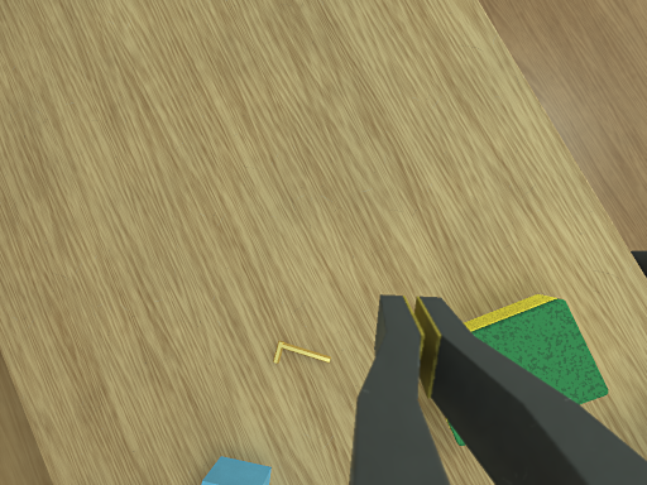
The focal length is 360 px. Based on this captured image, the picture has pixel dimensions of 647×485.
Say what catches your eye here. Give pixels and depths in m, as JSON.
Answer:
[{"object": "hex key", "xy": [298, 350], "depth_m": 0.294}]

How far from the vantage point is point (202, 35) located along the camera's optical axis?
0.324m

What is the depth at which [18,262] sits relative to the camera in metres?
0.337

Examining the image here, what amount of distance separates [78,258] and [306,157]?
0.750 feet

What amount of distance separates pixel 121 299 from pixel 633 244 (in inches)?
44.90

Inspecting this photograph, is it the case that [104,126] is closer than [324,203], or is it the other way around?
[324,203]

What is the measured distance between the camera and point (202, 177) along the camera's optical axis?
1.041 ft

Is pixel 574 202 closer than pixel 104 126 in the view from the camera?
Yes

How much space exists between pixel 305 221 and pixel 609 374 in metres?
0.259

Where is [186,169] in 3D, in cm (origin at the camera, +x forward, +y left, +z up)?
(32.0, 12.2, 6.5)

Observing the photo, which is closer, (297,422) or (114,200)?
(297,422)

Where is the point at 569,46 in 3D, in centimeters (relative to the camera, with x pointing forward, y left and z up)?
(95.9, -65.7, 52.5)

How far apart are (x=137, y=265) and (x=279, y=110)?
187mm

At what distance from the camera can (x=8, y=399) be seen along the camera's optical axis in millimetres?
558

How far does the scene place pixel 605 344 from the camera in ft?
0.883

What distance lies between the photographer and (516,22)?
979 mm

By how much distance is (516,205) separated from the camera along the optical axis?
28.2cm

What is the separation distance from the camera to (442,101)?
29.3 centimetres
